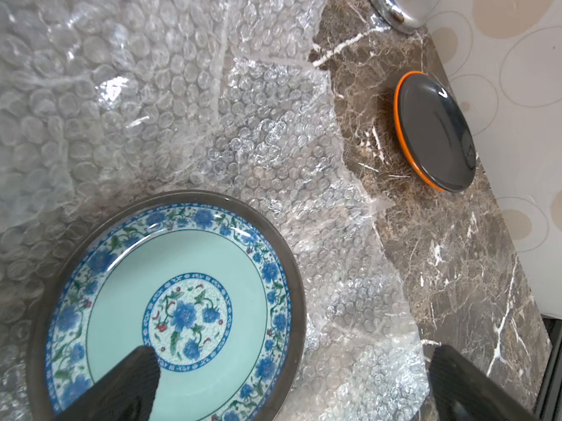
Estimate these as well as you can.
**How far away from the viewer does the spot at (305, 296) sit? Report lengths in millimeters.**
226

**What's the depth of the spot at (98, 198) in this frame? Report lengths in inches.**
6.7

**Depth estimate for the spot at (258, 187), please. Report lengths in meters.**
0.224

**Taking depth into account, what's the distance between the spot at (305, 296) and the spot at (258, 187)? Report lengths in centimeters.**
9.1

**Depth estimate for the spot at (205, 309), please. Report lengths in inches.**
7.3

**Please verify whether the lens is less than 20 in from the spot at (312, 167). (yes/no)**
yes

